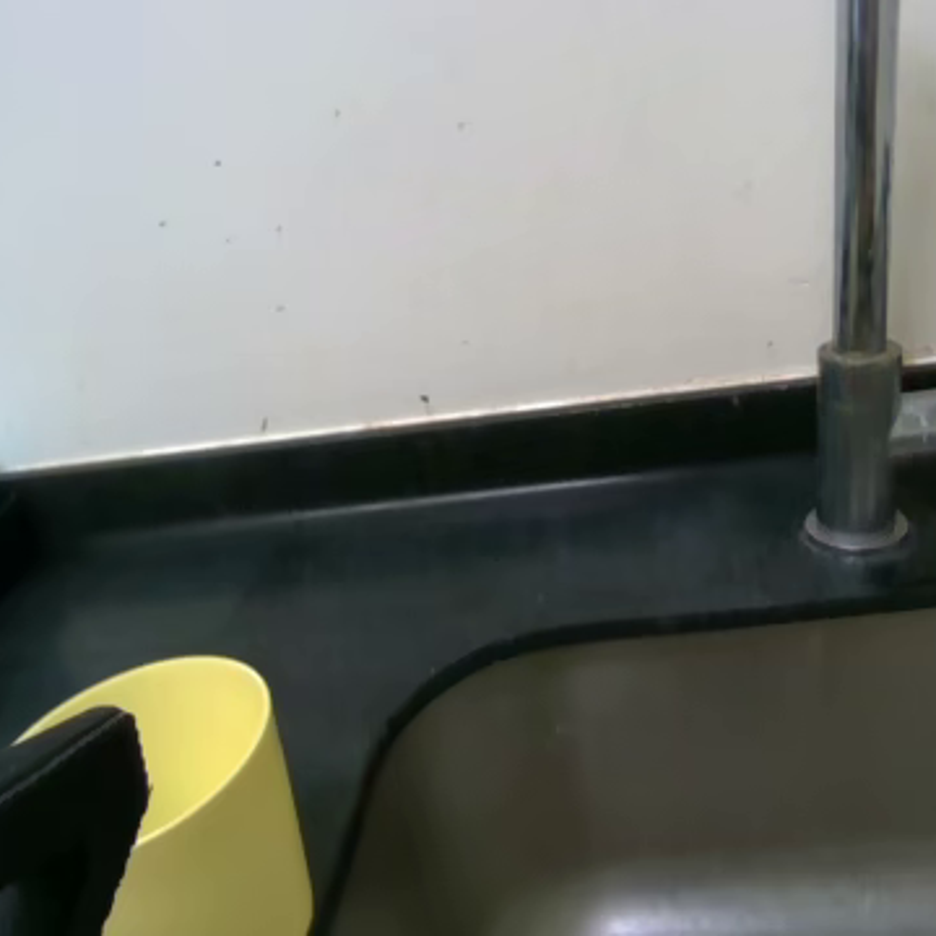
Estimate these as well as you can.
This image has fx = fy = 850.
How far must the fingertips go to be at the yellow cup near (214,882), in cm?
roughly 16.1 centimeters

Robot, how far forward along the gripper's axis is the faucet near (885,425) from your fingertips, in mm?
About 287 millimeters, forward only.

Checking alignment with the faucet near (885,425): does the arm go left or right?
My answer: right.

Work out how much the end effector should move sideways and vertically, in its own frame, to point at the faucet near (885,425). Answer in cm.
It's 14.5 centimeters right and 8.7 centimeters down in the gripper's frame.

